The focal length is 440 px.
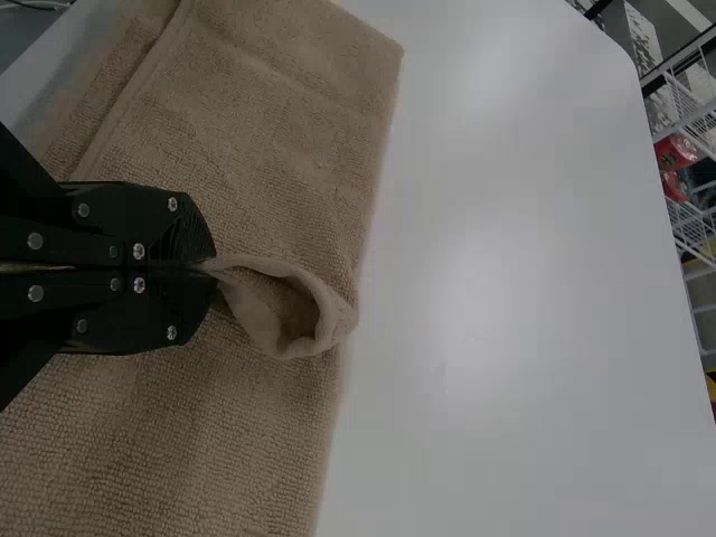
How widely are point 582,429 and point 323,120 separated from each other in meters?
0.298

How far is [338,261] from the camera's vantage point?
0.276 metres

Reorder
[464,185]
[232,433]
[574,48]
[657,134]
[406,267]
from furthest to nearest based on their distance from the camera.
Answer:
1. [657,134]
2. [574,48]
3. [464,185]
4. [406,267]
5. [232,433]

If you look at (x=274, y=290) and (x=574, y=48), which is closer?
(x=274, y=290)

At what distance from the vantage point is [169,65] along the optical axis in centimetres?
27.2

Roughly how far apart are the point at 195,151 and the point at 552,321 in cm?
29.4

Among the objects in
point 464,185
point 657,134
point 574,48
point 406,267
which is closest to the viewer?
point 406,267

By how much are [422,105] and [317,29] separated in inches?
4.27

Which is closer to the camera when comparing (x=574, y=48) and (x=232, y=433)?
(x=232, y=433)

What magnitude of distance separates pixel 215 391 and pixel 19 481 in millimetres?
79

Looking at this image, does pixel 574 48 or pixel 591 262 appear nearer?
pixel 591 262

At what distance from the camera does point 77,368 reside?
0.191 metres

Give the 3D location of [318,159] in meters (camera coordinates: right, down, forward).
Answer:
(-0.031, -0.073, 0.302)

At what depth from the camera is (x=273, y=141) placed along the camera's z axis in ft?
0.947

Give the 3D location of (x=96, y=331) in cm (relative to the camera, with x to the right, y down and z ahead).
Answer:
(-8.0, 2.0, 13.2)

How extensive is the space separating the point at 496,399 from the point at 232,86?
0.276m

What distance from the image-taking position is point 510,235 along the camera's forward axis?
37.7 cm

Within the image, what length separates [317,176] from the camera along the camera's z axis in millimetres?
294

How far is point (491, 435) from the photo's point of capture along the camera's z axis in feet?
0.935

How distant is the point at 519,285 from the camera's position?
0.356 m

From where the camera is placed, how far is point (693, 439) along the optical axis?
1.248 feet

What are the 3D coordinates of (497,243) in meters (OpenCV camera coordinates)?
(0.111, -0.019, 0.364)

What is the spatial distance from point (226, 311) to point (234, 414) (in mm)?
52
